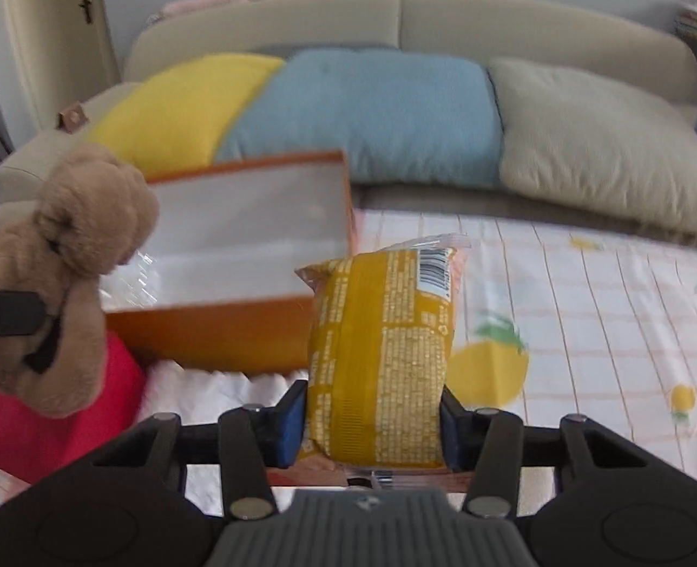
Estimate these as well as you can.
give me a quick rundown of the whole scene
A black two-jaw gripper is in the foreground, gripping a yellow packet over a table with a white checked cloth. Behind it there's an open box with a white interior, with a brown plush toy and something red on the left. A pale sofa with yellow, blue and beige cushions fills the background.
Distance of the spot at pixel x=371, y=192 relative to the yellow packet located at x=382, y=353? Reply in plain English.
Roughly 46.4 cm.
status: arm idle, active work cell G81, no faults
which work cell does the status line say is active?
The active work cell is G81.
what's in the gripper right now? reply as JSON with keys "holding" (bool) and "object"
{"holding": true, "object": "yellow plastic packet"}
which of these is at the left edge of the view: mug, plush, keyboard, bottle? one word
Plush
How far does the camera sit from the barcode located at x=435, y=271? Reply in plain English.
The depth is 14.2 cm.
